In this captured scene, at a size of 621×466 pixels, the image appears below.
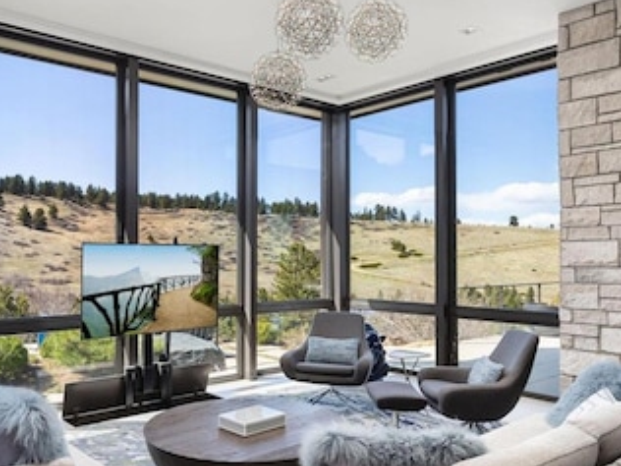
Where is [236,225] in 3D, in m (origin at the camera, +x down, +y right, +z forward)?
(-0.07, -0.80, 6.09)

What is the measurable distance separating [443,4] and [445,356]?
327cm

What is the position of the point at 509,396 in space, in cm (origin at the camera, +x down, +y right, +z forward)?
(114, 134, 414)

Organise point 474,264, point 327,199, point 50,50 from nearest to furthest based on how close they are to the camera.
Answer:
point 50,50 → point 474,264 → point 327,199

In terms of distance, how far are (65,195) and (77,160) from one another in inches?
12.9

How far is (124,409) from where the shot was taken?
4423mm

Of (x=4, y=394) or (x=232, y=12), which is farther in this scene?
(x=232, y=12)

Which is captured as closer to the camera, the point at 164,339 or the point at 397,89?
the point at 164,339

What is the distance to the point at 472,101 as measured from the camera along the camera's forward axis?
6.03m

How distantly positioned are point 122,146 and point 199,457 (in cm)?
331

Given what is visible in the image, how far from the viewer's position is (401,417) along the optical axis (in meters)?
4.59

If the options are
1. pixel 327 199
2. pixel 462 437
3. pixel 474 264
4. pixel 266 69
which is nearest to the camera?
pixel 462 437

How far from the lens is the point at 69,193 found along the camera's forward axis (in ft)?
15.7

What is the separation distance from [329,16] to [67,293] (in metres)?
3.09

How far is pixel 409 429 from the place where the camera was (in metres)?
1.79

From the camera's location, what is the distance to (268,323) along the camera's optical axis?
6.36 meters

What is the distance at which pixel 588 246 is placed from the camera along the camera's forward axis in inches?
186

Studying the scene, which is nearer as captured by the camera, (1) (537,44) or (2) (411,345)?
(1) (537,44)

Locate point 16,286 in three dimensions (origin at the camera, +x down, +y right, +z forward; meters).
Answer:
(0.43, -2.39, 4.42)

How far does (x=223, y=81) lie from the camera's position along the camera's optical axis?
19.7 ft

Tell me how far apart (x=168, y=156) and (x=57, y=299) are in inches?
68.5

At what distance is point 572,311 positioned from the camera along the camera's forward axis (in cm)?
479

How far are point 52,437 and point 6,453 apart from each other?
15cm
